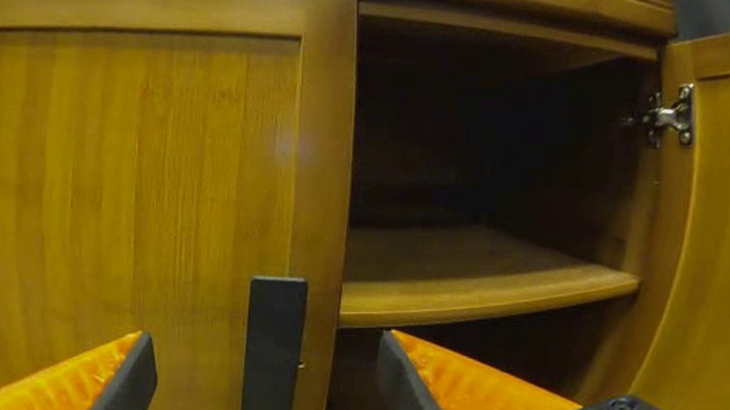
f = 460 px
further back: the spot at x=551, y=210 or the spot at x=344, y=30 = spot at x=551, y=210
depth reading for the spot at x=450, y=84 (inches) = 23.4
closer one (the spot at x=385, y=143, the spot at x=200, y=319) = spot at x=200, y=319
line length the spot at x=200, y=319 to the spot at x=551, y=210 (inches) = 15.1
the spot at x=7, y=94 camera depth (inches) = 7.9
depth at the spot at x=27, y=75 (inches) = 8.0
